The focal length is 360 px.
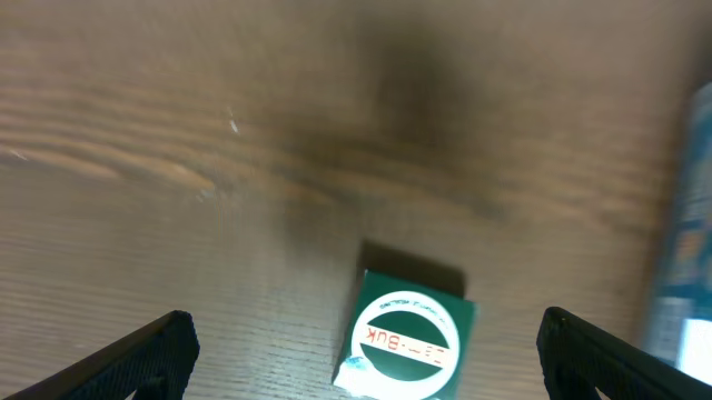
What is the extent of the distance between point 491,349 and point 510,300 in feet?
0.102

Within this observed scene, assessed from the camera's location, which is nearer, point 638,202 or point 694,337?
point 694,337

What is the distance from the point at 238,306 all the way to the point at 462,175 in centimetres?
15.9

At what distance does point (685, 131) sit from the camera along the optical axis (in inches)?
9.20

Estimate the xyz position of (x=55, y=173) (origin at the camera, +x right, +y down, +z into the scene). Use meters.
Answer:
(-0.189, -0.017, 0.222)

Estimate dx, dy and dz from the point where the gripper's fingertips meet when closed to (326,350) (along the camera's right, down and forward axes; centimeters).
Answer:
(-1.8, 5.4, 11.7)

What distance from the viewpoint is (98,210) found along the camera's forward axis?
22.0 cm

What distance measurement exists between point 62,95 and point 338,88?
0.177 meters

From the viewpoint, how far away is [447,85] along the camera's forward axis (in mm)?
235

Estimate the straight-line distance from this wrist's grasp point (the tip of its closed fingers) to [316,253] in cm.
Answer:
12.7

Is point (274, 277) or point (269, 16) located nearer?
point (274, 277)

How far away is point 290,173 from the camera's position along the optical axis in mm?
225

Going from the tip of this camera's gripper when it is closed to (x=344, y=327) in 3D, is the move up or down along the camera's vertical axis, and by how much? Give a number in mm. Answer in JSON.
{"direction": "down", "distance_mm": 41}

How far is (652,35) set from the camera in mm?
243

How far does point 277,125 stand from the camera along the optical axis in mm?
229

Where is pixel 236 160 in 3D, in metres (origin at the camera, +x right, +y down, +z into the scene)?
(-0.076, -0.025, 0.225)

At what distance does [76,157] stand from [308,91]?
151 millimetres

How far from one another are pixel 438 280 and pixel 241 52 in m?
0.192

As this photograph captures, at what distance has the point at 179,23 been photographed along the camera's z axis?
9.33 inches

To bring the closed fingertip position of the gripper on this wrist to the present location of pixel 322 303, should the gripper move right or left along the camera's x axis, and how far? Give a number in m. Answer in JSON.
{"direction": "left", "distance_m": 0.021}

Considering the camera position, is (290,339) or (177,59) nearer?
(290,339)

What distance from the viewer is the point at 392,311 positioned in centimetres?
19.0

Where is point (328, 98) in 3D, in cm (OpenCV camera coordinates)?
(-1.9, -6.6, 23.2)

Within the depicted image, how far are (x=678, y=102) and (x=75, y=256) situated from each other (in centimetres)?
39.6

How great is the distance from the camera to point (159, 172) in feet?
0.733
